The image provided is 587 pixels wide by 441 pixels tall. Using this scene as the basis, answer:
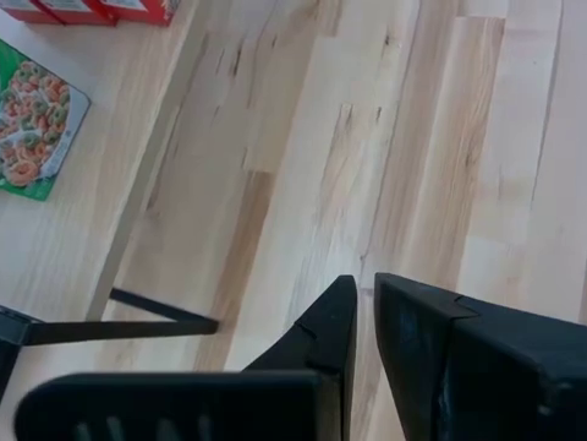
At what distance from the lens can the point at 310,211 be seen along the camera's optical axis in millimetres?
360

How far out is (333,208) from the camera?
1.159 ft

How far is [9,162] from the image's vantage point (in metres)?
0.230

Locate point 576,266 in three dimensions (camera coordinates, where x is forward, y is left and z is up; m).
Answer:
(0.280, -0.214, -0.035)

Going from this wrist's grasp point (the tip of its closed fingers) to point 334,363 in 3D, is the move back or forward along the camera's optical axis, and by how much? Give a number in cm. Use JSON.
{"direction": "back", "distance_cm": 5.0}

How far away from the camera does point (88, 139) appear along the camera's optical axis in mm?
257

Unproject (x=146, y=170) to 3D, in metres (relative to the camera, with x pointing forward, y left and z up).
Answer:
(0.246, 0.088, 0.030)

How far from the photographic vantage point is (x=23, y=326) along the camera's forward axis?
0.195m

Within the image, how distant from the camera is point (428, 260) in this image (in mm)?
317

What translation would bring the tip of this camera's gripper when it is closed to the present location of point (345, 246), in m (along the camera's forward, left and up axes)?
(0.234, -0.027, -0.003)

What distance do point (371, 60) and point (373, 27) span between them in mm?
37

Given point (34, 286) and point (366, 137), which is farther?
point (366, 137)

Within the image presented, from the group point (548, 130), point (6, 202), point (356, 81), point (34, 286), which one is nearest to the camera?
point (34, 286)

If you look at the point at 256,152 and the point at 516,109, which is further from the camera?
the point at 256,152

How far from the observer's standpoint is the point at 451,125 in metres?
0.337

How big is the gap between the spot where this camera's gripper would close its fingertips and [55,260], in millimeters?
206

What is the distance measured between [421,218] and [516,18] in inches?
8.02

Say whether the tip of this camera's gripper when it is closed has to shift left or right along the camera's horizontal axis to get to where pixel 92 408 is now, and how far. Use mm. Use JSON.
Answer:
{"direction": "left", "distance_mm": 37}

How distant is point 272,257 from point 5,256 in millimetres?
190

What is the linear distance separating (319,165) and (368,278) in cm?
11.3

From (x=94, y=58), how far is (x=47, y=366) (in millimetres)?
307

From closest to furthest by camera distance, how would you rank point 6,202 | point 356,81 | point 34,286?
point 34,286, point 6,202, point 356,81

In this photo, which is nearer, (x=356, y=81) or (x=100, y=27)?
(x=100, y=27)

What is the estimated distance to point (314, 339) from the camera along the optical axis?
6.6 cm

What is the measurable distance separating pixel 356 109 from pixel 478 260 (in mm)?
175

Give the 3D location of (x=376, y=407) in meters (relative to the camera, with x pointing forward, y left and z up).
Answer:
(0.303, -0.065, -0.146)

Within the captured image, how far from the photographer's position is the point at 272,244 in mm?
364
